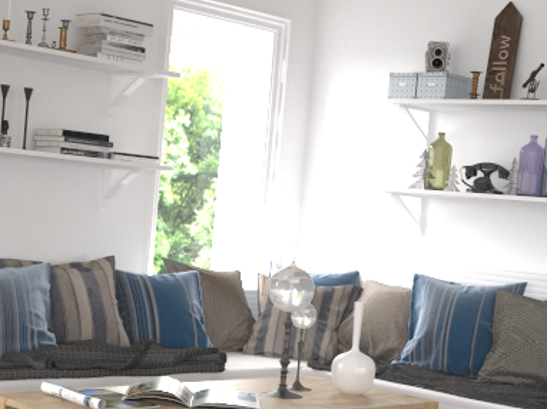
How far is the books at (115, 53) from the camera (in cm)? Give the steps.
Edge pixels: (78, 45), (145, 58)
Real size ≈ 29.3 cm
Size in the image = √((145 − 78)² + (58 − 45)²) = 68 px
Focal length ≈ 1270 px
Distance from the camera = focal length × real size ÷ size in the image = 1270 × 29.3 ÷ 68 = 547.2 cm
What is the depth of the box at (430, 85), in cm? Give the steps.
Edge pixels: (389, 85), (472, 85)
Real size ≈ 39.4 cm
Size in the image = 472 − 389 = 83 px
Distance from the camera = focal length × real size ÷ size in the image = 1270 × 39.4 ÷ 83 = 602.9 cm
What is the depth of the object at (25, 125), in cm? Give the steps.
Edge pixels: (28, 86), (26, 148)
Real size ≈ 25.1 cm
Size in the image = √((28 − 26)² + (148 − 86)²) = 62 px
Distance from the camera = focal length × real size ÷ size in the image = 1270 × 25.1 ÷ 62 = 514.1 cm
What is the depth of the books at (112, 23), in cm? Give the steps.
Edge pixels: (73, 18), (152, 27)
Real size ≈ 34.1 cm
Size in the image = √((152 − 73)² + (27 − 18)²) = 80 px
Distance from the camera = focal length × real size ÷ size in the image = 1270 × 34.1 ÷ 80 = 541.3 cm
